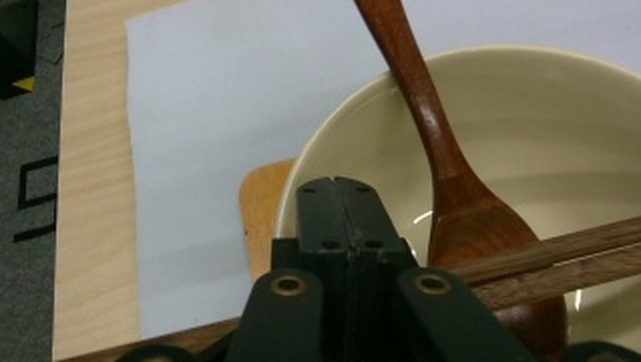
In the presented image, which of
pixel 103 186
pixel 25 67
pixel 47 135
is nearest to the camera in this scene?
pixel 103 186

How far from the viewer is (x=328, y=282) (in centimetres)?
7.9

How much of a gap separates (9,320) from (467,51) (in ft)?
3.468

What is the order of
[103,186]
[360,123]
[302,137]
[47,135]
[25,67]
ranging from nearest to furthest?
1. [360,123]
2. [302,137]
3. [103,186]
4. [47,135]
5. [25,67]

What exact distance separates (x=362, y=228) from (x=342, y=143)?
0.052m

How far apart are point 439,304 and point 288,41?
0.194 metres

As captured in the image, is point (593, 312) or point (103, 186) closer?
point (593, 312)

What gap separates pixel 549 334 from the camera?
113 mm

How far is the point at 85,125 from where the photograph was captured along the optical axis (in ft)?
0.819

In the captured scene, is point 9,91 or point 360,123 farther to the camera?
point 9,91

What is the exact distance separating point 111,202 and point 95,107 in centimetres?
6.6

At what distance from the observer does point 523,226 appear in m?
0.138

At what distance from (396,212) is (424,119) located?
0.047 metres

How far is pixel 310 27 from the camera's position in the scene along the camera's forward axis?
234 mm

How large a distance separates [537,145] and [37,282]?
3.369 ft

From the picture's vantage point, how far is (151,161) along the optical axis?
0.212 metres

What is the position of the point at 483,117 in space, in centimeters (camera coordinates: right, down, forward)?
(5.4, -2.1, 14.9)

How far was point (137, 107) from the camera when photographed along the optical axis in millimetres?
227

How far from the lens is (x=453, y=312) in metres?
0.064

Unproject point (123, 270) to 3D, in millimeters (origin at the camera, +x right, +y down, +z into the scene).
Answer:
(-98, 44, 210)

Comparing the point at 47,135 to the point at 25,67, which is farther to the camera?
the point at 25,67

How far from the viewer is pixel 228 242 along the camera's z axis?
19.0cm

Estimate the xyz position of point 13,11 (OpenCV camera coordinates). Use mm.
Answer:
(-906, -501, 1226)
